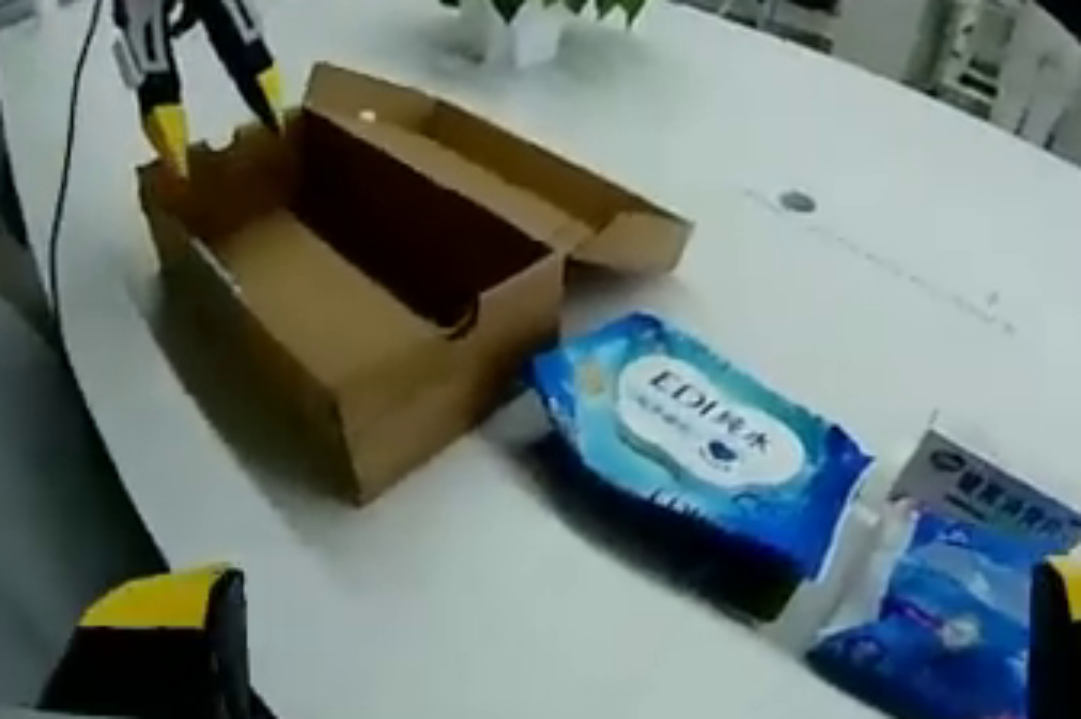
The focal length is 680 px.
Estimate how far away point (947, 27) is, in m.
3.036
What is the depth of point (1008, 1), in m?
2.455
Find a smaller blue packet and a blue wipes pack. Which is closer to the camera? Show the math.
Smaller blue packet: pixel (941, 659), depth: about 24.4 cm
Blue wipes pack: pixel (684, 434), depth: about 33.7 cm
Comparison: 24.4 < 33.7
Answer: smaller blue packet
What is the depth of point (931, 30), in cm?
294.9
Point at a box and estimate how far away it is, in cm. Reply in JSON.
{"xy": [386, 242], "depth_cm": 46.9}
